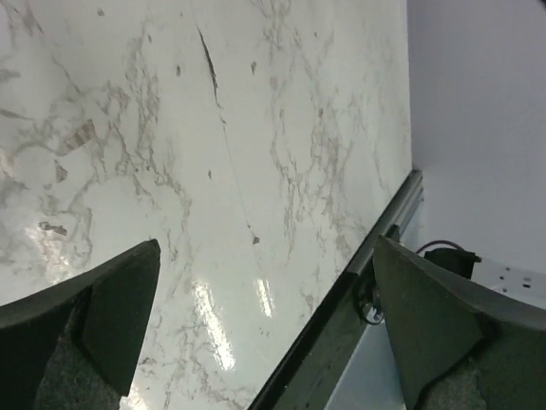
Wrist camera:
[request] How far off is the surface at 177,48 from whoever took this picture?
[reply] roughly 24.9 cm
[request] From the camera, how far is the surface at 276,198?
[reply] roughly 37.0 cm
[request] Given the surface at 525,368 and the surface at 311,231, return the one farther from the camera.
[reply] the surface at 311,231
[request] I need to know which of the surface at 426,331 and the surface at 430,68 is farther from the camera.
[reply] the surface at 430,68
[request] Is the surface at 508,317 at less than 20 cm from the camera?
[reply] yes
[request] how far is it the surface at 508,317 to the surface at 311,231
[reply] roughly 36.7 cm
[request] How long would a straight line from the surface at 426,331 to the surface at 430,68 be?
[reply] roughly 73.8 cm
